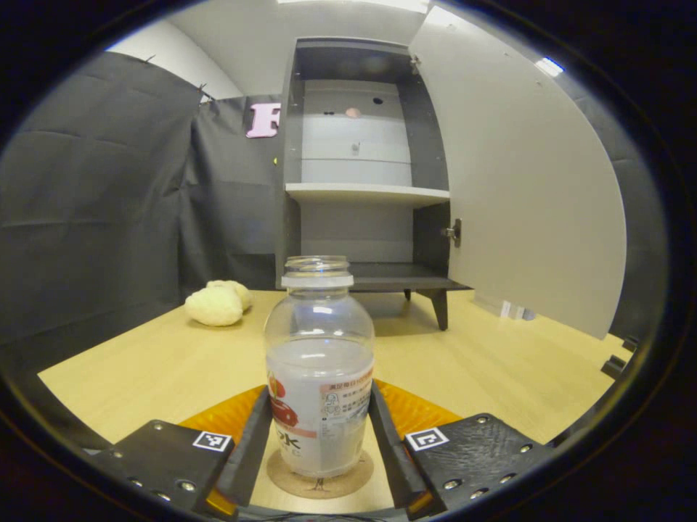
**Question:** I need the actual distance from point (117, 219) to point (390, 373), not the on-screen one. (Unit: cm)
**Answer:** Looks like 103.1 cm.

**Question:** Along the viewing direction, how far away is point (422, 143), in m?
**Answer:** About 0.562 m.

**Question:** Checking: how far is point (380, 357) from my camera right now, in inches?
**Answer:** Approximately 15.0 in.

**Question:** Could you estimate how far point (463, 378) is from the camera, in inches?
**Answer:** I'd estimate 11.6 in.

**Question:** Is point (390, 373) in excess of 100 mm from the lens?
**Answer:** yes

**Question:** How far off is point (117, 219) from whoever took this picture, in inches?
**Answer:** That's 21.2 in.

